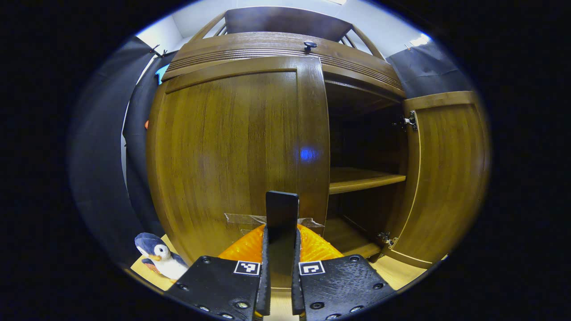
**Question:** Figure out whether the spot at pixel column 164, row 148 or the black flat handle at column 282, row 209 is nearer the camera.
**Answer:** the black flat handle at column 282, row 209

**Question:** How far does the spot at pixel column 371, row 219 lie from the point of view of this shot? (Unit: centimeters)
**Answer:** about 37.7 cm

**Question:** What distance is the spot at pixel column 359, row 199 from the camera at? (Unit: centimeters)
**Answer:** about 46.1 cm

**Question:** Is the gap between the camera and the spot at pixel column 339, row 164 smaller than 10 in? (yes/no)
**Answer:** no

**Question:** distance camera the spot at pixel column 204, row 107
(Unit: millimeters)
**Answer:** about 157 mm

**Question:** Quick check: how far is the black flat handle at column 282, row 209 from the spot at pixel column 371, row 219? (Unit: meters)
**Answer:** about 0.429 m

